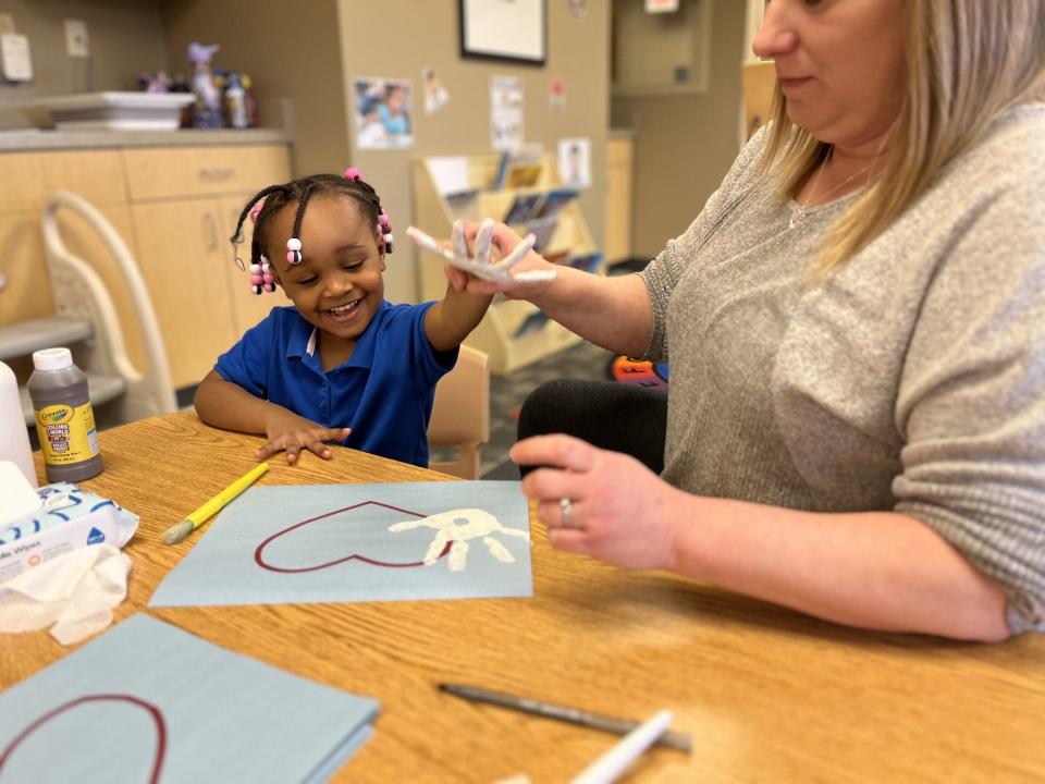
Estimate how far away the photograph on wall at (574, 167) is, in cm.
428.9
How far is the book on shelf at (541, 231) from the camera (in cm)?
372.7
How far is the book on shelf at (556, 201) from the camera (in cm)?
370.7
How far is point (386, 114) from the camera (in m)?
3.059
